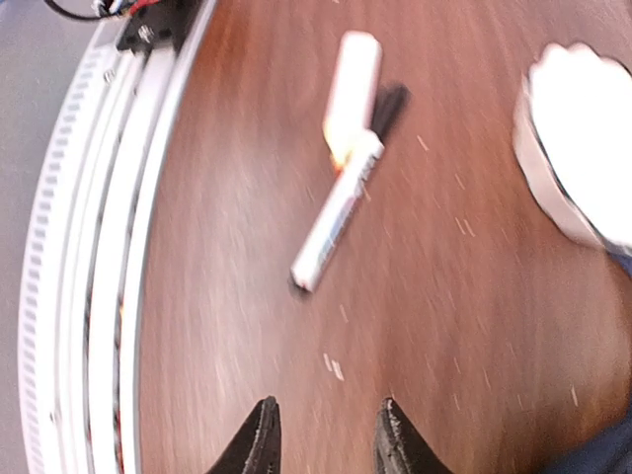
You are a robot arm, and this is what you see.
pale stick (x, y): (351,84)
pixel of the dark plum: not in view
